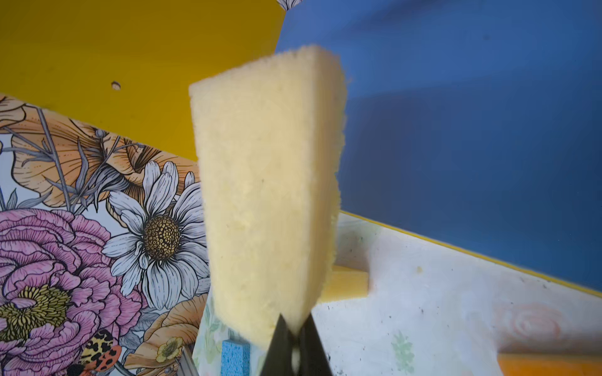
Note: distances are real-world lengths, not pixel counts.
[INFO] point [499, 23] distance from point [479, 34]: 7 mm
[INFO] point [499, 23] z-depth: 102 mm
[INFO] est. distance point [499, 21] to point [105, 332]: 719 mm
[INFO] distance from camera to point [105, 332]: 459 mm
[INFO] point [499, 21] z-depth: 102 mm
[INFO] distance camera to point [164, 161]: 485 mm
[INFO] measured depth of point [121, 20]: 170 mm
